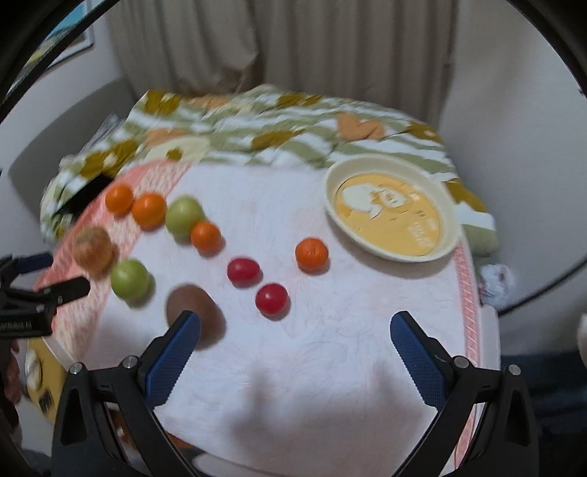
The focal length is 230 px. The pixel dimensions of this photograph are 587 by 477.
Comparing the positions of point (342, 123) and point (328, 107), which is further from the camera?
point (328, 107)

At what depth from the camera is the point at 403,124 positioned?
2.695ft

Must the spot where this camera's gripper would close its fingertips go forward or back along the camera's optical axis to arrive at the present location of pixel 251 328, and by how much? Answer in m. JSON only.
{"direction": "forward", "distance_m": 0.075}

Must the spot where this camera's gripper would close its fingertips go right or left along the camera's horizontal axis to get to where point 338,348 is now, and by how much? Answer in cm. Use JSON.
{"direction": "right", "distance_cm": 4.0}

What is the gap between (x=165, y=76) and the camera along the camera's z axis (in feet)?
3.220

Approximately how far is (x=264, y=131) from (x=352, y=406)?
34.19 inches

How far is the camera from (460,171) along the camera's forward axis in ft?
2.649

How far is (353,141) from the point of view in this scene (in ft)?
2.479

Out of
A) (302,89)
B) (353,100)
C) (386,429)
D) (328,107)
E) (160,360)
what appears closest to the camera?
(160,360)

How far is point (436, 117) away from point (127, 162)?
5.378 feet

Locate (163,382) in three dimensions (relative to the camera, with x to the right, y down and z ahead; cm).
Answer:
(-4.9, 5.0, 6.3)

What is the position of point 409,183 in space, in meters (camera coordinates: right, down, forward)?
(0.185, -0.107, 0.317)

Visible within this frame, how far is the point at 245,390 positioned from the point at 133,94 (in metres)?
1.914

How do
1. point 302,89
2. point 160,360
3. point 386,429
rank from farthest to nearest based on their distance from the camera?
point 302,89, point 386,429, point 160,360

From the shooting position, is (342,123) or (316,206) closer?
(316,206)

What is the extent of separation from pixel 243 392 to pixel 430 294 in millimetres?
218

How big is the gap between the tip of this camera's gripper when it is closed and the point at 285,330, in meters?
0.084

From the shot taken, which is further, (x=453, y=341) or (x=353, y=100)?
(x=353, y=100)

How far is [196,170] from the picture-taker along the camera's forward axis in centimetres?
35.7

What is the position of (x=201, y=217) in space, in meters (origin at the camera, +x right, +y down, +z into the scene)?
(-0.113, -0.040, 0.257)

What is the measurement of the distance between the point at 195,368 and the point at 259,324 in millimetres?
78

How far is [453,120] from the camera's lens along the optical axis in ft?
2.638

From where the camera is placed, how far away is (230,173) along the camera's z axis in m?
0.343

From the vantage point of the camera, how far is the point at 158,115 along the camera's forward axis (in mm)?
821

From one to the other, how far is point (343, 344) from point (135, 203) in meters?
0.322

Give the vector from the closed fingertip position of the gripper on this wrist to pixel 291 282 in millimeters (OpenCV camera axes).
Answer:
(-4, -3, 103)

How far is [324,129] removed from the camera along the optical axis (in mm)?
703
